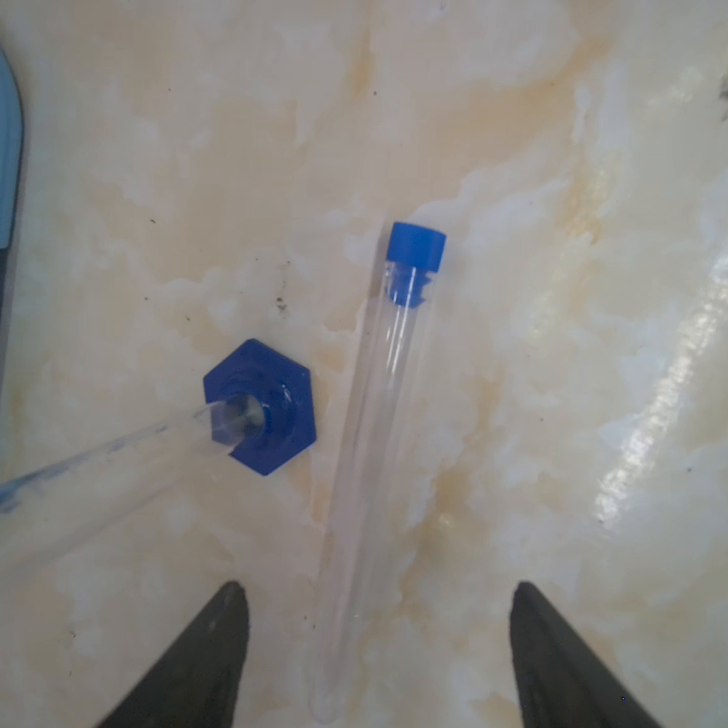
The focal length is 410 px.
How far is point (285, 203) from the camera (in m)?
0.132
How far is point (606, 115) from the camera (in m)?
0.108
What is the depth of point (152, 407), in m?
0.156
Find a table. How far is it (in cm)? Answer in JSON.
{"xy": [696, 449], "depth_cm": 11.4}
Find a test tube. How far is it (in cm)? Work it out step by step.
Position in the image: (372, 417)
Opposite edges: (314, 686), (416, 225)
Apparent size = √((416 − 314)² + (686 − 225)²) = 472 px
Actual size ≈ 15.8 cm
Depth = focal length × actual size ÷ apparent size = 410 × 15.8 ÷ 472 = 13.7 cm
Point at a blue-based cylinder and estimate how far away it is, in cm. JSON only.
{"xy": [258, 408], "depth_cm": 13.4}
